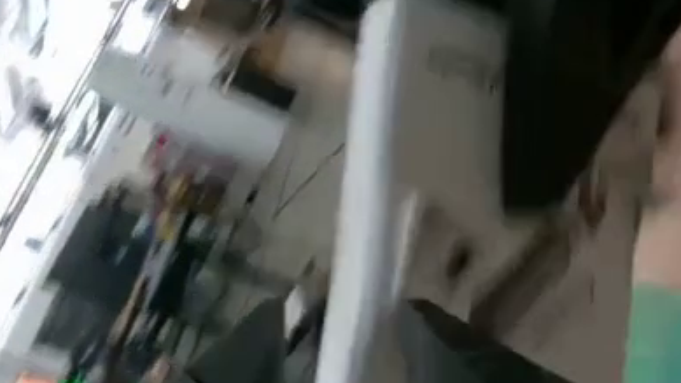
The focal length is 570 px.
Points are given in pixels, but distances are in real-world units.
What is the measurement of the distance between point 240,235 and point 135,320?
88.8 centimetres

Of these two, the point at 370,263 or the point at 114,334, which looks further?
the point at 114,334

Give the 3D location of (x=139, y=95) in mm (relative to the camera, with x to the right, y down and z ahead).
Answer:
(-1731, -825, 4778)

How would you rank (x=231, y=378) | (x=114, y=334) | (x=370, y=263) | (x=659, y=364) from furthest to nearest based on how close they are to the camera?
(x=114, y=334)
(x=659, y=364)
(x=370, y=263)
(x=231, y=378)

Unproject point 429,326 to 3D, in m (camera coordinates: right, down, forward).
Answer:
(0.014, 0.021, 0.090)

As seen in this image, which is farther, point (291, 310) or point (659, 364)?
point (291, 310)

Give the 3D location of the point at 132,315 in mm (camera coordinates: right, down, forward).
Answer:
(-1166, 694, 3045)

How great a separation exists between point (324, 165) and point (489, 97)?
4.152m

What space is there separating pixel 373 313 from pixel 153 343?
3.273 m

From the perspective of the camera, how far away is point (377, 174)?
0.114 m

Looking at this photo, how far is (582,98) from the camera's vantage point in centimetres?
13.1

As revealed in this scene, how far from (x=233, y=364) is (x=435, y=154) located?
0.066 meters

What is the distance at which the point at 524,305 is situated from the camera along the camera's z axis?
0.132 metres

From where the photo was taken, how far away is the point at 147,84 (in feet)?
15.877

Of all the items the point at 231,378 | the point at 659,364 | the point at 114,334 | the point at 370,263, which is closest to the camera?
the point at 231,378

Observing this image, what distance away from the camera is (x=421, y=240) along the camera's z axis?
4.60 inches

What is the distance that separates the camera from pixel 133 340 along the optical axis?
3.033 meters

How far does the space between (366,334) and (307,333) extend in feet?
10.674

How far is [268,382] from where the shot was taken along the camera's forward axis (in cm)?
7.2

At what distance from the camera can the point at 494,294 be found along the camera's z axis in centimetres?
12.7

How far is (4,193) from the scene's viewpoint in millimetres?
3860

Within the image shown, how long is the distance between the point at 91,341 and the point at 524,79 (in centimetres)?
336.2

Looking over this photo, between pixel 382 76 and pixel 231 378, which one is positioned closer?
pixel 231 378
